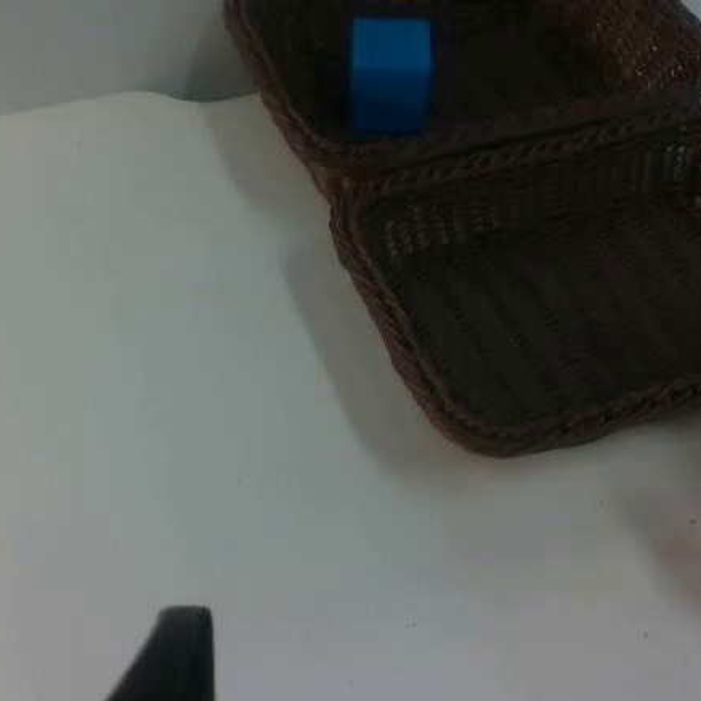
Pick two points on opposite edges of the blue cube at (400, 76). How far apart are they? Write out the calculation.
True span ~ 4.8 cm
Opposite edges: (352, 76), (430, 76)
Span in the image = 430 - 352 = 78 px
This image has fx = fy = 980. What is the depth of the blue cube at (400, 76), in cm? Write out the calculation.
Depth = focal length * true span / span in the image = 980 * 4.8 / 78 = 60.3 cm
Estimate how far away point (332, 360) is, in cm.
57.0
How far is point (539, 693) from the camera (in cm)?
45.9
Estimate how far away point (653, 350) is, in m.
0.557
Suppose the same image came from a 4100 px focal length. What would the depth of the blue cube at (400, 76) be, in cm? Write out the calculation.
Depth = focal length * true span / span in the image = 4100 * 4.8 / 78 = 252.3 cm
